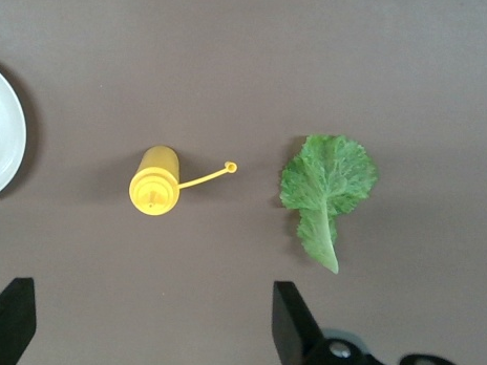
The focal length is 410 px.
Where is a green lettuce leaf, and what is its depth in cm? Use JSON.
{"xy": [332, 174], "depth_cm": 50.4}
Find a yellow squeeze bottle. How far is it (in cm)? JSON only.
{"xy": [154, 185], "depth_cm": 37.6}
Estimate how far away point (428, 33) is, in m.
0.49
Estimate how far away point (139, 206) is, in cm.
37.9
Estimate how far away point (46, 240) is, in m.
0.55
